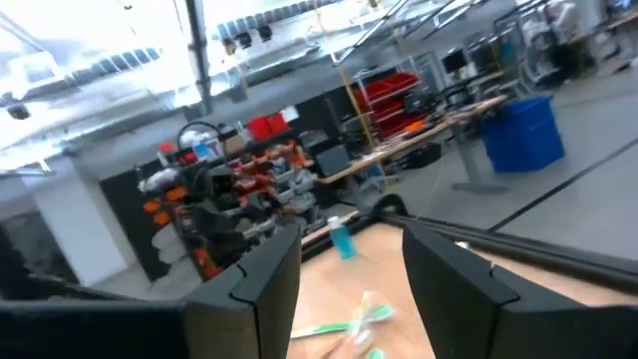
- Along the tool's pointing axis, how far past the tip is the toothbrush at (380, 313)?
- 24.7 centimetres.
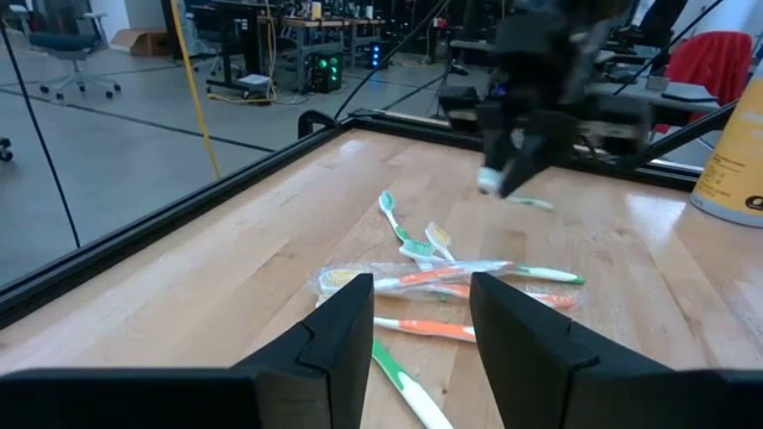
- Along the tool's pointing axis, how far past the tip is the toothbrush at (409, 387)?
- 10.0 centimetres.
